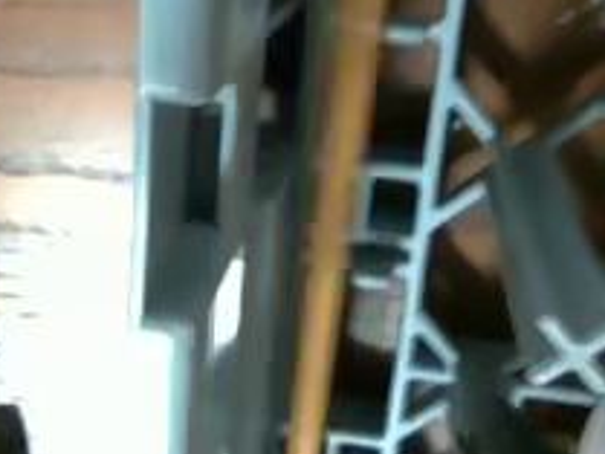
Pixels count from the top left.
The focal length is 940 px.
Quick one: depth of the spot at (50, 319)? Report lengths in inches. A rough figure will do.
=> 10 inches.
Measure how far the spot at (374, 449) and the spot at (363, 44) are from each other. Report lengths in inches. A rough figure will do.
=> 4 inches.
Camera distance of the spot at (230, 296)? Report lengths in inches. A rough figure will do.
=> 6 inches.
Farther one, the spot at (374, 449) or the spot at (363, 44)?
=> The spot at (374, 449).
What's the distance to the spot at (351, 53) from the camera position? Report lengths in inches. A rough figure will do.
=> 7 inches.
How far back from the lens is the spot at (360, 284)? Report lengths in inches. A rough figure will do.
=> 8 inches.
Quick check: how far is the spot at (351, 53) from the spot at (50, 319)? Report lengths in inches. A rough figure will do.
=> 4 inches.
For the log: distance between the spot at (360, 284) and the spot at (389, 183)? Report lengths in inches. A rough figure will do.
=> 1 inch.
